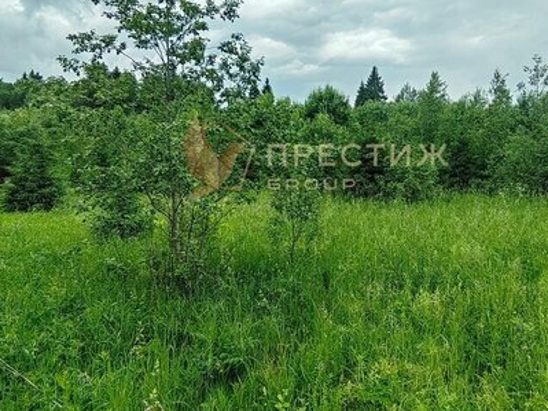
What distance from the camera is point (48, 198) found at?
40.5 ft

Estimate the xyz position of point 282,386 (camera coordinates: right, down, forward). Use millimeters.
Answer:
(68, 1201, 2867)

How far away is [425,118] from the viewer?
37.6 feet

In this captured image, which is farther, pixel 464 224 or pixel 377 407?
pixel 464 224

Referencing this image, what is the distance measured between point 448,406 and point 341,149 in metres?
8.71

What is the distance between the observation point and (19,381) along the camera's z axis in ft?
9.77

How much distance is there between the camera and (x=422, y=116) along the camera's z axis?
11.6 meters

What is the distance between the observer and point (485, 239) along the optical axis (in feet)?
17.4

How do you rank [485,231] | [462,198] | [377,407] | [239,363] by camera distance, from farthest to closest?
1. [462,198]
2. [485,231]
3. [239,363]
4. [377,407]

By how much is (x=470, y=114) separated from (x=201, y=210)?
973 centimetres

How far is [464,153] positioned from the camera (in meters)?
11.0

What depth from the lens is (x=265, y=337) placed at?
3.42 metres

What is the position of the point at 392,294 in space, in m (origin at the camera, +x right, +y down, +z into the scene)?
(1.12, 0.84, 3.91)

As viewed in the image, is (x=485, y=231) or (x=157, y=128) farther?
(x=485, y=231)

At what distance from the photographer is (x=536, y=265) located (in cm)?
433

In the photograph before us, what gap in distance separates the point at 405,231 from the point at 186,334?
3.50 meters

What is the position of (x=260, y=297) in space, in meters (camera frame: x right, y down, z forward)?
(-0.11, 0.88, 4.15)

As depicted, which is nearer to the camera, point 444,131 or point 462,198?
point 462,198

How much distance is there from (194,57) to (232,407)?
3478 mm

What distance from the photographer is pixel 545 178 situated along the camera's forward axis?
9718 mm

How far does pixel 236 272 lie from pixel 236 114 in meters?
1.72

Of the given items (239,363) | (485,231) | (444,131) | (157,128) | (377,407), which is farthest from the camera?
(444,131)

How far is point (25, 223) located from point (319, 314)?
7148 millimetres
